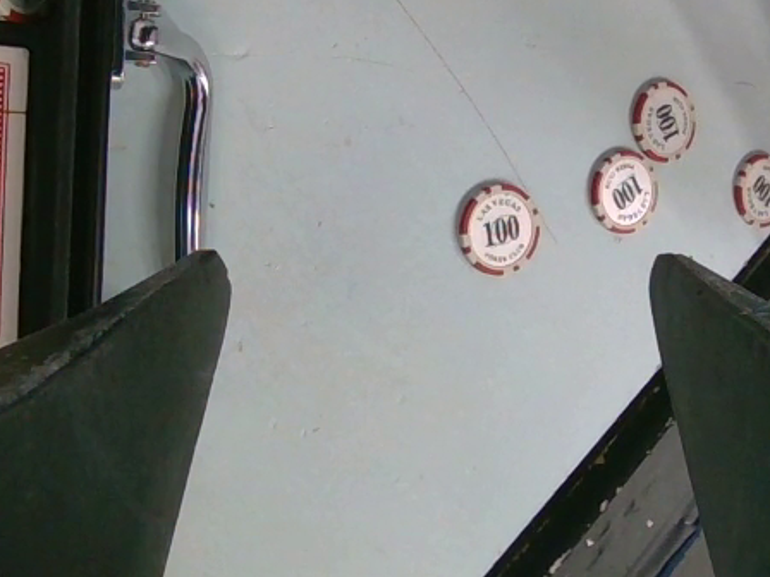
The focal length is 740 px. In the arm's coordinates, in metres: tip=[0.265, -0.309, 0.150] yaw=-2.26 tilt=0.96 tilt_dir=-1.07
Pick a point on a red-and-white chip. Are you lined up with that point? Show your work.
Red-and-white chip: at (501, 213)
Where the gripper would land if lowered vertically: (255, 222)
Gap right in the image ≈ 0.107 m
Gap up in the image ≈ 0.000 m
Image right, in the arm's axes = (cos(yaw), sin(yaw)) = (cos(-2.26), sin(-2.26)) = (-0.636, -0.772)
Image up, in the arm's axes = (-sin(yaw), cos(yaw)) = (0.772, -0.636)
Move = gap right · image right + gap up · image up = 0.107 · (-0.636, -0.772) + 0.000 · (0.772, -0.636) = (-0.068, -0.083) m
Target = tip + move = (0.265, -0.309) + (-0.068, -0.083) = (0.197, -0.392) m
Distance to move = √((-0.068)² + (-0.083)²) = 0.107 m
Lined up (within 0.02 m)? 0.107 ≥ 0.02, so no
